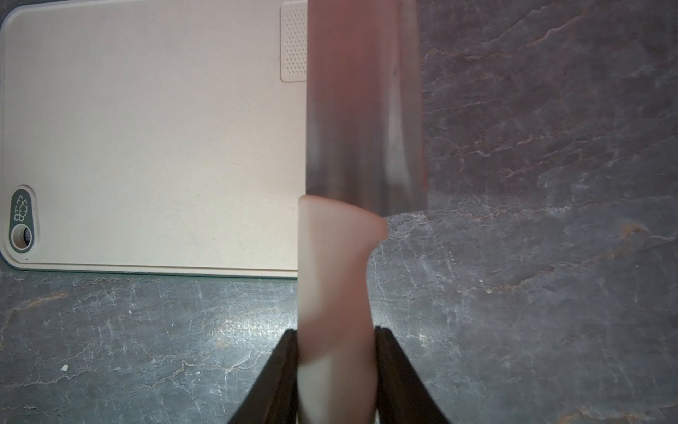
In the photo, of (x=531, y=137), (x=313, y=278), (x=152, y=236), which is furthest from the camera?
(x=152, y=236)

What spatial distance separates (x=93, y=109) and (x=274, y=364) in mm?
334

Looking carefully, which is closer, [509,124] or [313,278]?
[313,278]

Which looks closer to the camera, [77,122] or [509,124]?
[509,124]

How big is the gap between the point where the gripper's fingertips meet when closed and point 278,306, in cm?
16.0

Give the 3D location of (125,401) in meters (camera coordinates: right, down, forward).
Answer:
(-0.227, 0.194, 0.257)

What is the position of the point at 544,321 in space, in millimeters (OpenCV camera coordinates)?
(188, 93, 212)

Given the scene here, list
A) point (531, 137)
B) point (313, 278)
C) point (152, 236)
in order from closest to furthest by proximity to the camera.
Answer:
1. point (313, 278)
2. point (531, 137)
3. point (152, 236)

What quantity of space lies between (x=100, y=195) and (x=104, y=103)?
9.1cm

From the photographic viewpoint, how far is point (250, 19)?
0.23 metres

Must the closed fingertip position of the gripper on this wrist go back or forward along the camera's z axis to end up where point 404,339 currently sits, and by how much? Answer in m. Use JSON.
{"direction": "forward", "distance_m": 0.130}

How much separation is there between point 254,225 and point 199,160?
0.276 feet

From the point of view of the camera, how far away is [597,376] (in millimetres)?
208

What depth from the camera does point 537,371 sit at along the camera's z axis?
213mm

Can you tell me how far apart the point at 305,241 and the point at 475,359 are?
0.752 ft

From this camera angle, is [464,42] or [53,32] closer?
[464,42]

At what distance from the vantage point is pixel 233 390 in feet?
0.80

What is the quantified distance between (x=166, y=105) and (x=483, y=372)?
39.4 cm

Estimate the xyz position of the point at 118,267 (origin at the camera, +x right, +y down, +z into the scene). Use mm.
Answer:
(-226, 56, 249)

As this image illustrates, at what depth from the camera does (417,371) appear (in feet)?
0.74

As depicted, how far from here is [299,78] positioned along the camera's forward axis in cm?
23.0

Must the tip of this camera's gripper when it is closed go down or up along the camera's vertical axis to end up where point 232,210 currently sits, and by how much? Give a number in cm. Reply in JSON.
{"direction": "up", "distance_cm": 5.0}

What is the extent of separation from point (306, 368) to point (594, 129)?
0.29 m

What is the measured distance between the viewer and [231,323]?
24.5cm

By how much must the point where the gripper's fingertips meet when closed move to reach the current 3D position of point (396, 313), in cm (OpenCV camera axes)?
(5.8, 4.1, 13.1)

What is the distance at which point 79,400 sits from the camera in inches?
10.37

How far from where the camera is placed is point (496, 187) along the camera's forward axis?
21.6 centimetres
